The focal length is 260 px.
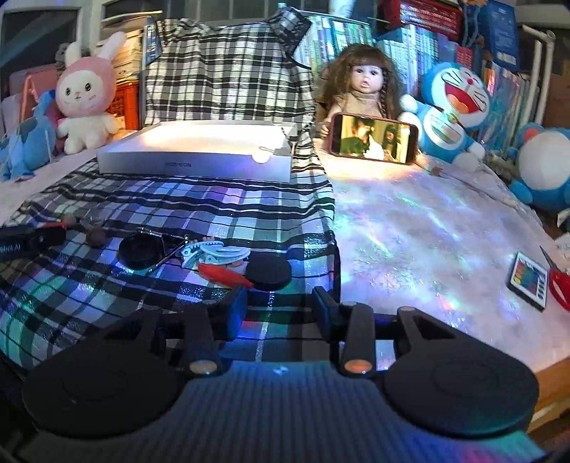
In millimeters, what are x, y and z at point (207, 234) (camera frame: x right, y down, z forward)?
(-66, 7, 229)

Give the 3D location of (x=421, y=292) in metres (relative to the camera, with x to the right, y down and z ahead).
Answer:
(0.107, 0.050, 0.180)

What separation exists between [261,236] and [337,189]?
0.137 metres

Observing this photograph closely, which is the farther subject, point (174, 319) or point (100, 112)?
point (100, 112)

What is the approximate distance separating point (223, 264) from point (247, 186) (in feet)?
0.466

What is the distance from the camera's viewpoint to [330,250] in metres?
0.207

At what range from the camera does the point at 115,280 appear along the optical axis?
17.0 centimetres

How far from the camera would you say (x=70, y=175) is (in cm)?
33.9

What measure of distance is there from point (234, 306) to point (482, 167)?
57.4 centimetres

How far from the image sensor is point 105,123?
0.500 meters

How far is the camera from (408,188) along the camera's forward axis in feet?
1.121

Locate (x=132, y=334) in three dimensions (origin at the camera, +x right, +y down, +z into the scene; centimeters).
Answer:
(-4.7, 3.4, 7.0)

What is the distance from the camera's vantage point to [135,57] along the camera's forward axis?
48.1 centimetres

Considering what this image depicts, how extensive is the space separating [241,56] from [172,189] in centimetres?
38.9

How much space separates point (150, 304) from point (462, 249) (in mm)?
284

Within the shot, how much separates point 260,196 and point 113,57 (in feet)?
1.768

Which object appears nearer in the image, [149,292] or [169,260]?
[149,292]

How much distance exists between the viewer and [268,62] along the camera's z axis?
0.501 metres

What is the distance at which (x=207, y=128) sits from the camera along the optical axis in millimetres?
505

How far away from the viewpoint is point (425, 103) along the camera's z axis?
0.473 m

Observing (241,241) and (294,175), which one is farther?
(294,175)

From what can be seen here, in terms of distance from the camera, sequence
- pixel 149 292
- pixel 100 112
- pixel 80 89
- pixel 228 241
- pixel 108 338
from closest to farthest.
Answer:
pixel 108 338 → pixel 149 292 → pixel 228 241 → pixel 80 89 → pixel 100 112

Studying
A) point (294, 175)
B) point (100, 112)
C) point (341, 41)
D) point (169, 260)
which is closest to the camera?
point (169, 260)
